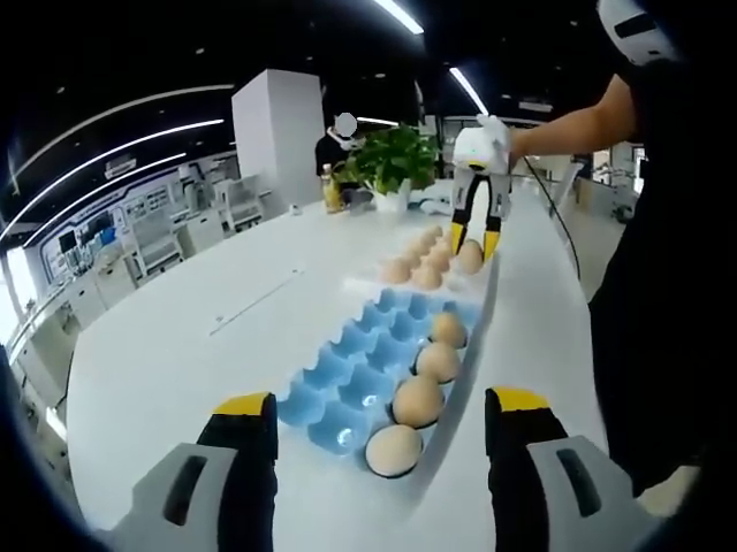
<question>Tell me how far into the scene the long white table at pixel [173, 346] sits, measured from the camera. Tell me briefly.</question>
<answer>31.0 cm from the camera.</answer>
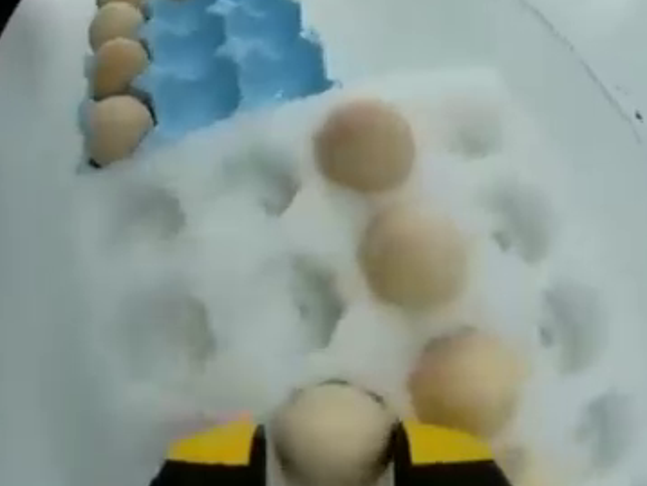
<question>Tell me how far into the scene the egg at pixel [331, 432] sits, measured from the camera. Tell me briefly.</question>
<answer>9.6 cm from the camera.</answer>
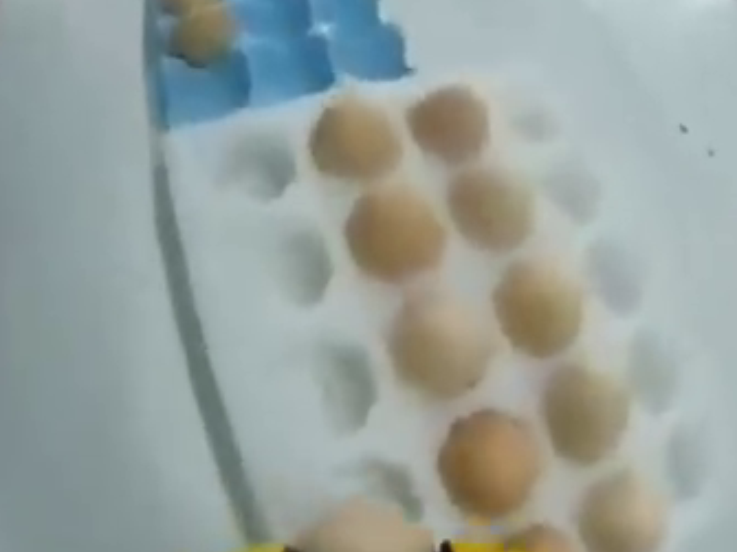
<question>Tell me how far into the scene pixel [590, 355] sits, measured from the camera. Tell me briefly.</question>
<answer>18.6 cm from the camera.</answer>
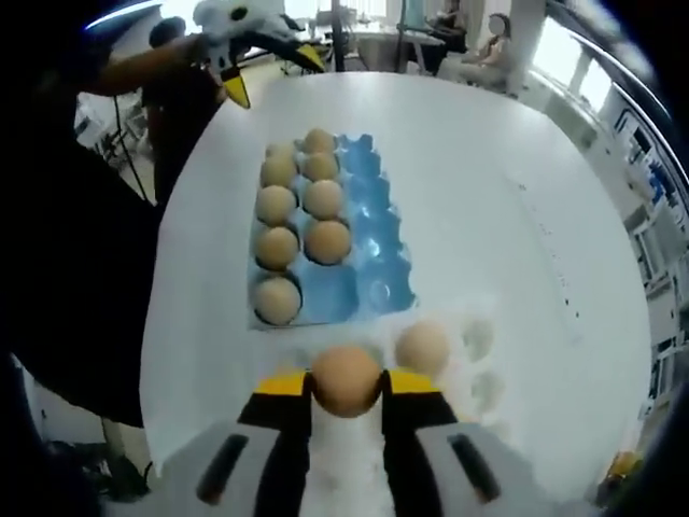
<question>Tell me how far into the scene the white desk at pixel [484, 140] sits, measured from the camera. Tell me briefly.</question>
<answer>33.3 cm from the camera.</answer>
